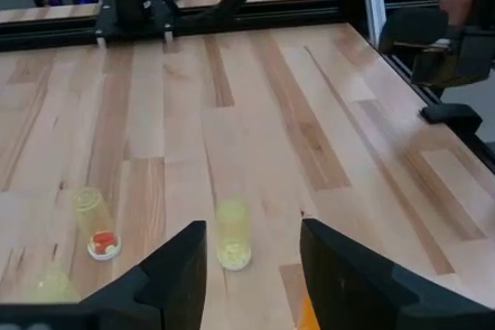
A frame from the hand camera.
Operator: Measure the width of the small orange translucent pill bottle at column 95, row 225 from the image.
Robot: ~23 millimetres
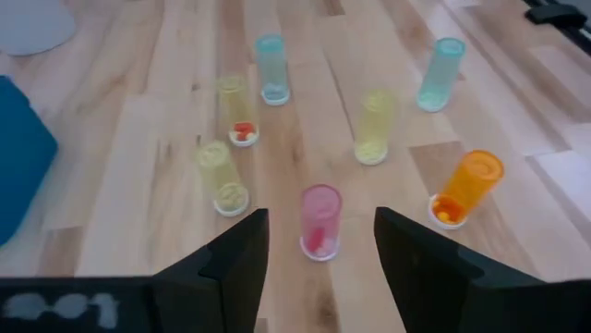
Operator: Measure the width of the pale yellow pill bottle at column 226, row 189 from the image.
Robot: ~22 millimetres
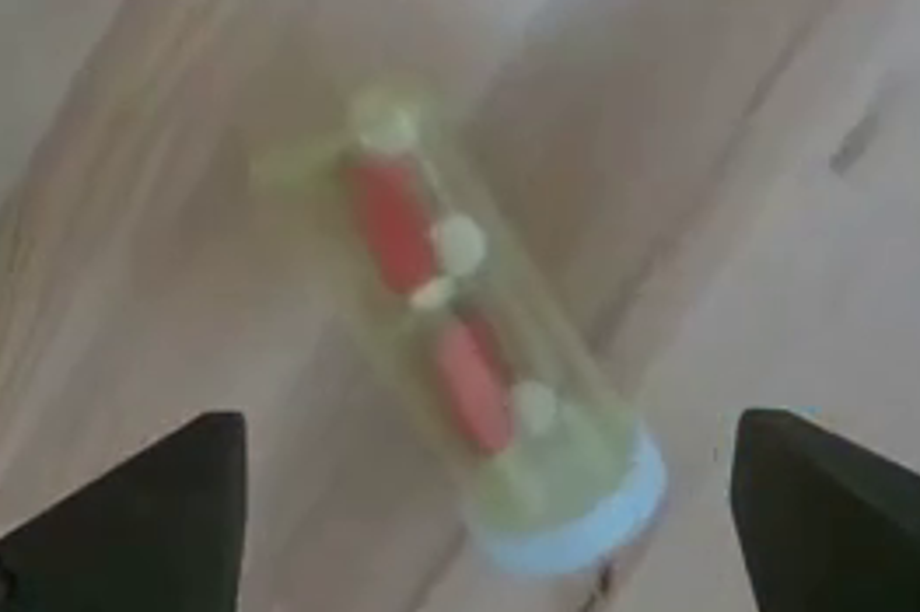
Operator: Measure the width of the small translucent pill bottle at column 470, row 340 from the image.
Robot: ~24 millimetres
